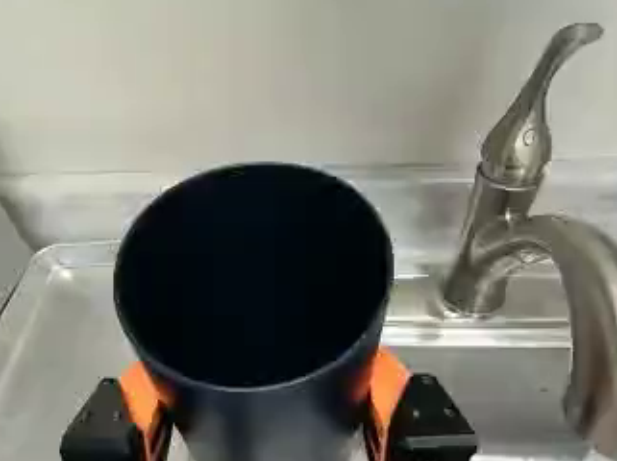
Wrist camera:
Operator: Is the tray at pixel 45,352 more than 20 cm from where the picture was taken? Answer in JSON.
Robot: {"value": true}
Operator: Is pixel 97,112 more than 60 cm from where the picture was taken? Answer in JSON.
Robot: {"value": false}
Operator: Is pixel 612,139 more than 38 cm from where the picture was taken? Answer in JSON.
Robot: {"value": true}
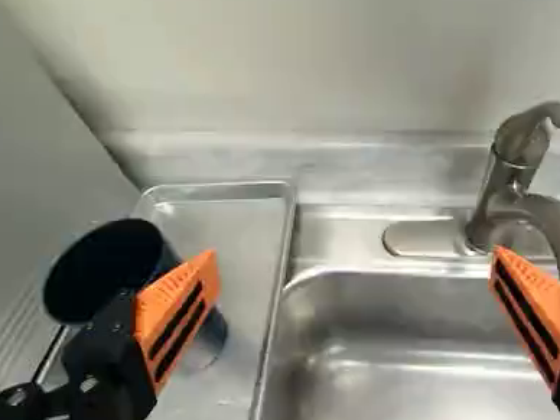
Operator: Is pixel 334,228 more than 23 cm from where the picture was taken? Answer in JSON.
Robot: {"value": true}
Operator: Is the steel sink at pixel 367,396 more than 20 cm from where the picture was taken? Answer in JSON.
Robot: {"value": true}
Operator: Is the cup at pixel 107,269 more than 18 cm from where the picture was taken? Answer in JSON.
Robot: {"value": true}
